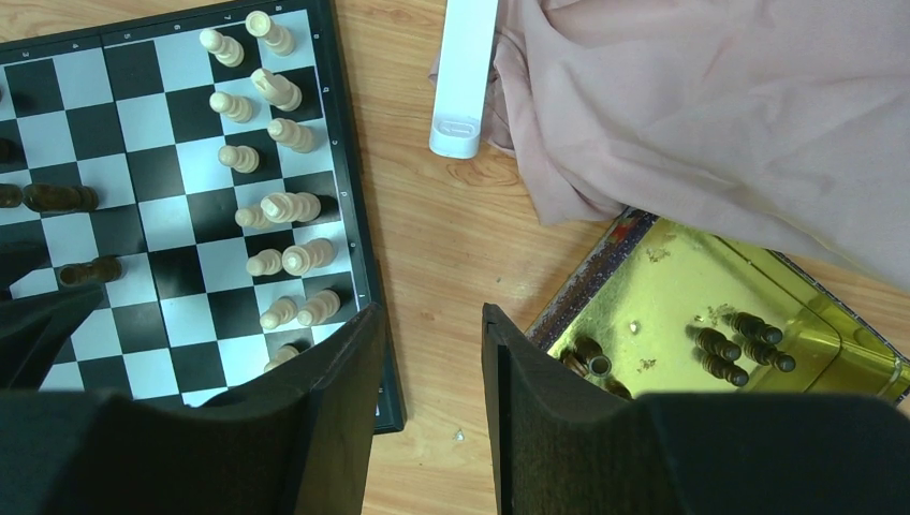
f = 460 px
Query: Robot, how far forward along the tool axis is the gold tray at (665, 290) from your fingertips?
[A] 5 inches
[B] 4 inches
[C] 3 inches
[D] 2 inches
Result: [B]
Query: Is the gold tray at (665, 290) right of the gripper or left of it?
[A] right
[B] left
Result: [A]
